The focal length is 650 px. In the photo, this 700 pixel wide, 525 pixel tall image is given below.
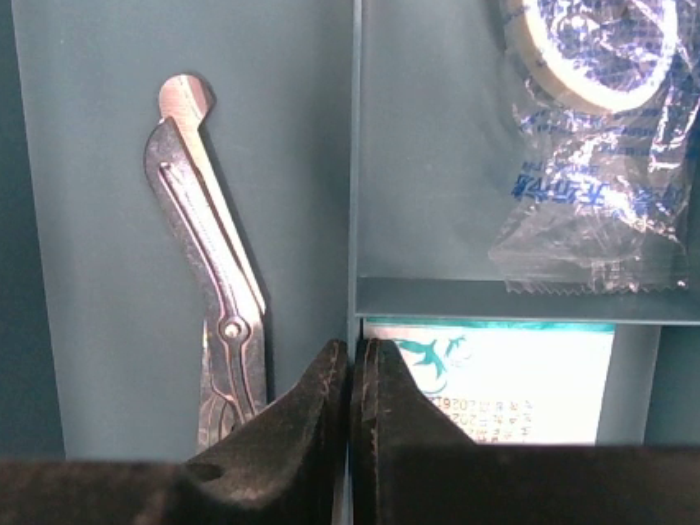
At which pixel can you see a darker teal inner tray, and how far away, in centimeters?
(96,122), 14.9 centimeters

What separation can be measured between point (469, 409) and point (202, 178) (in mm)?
89

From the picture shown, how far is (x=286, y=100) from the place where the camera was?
151 millimetres

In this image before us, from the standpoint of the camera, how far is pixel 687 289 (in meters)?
0.155

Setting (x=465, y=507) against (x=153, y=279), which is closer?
(x=465, y=507)

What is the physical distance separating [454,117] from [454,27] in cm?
2.0

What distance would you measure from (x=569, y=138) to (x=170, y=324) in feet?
0.348

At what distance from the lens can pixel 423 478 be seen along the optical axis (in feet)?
0.122

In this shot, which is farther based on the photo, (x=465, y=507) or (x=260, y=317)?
(x=260, y=317)

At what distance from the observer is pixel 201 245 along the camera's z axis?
15.7cm

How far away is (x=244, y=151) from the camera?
15.4 centimetres

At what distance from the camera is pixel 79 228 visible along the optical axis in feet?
0.520

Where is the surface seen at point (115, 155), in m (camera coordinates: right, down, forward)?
(-0.054, -0.025, 0.152)

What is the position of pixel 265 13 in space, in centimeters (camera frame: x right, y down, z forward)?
(-1.9, -5.6, 14.9)

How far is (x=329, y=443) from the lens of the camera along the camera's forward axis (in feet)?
0.331

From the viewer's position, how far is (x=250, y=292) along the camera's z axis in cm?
15.9

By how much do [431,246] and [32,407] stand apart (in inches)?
4.07

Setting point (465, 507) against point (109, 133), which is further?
point (109, 133)
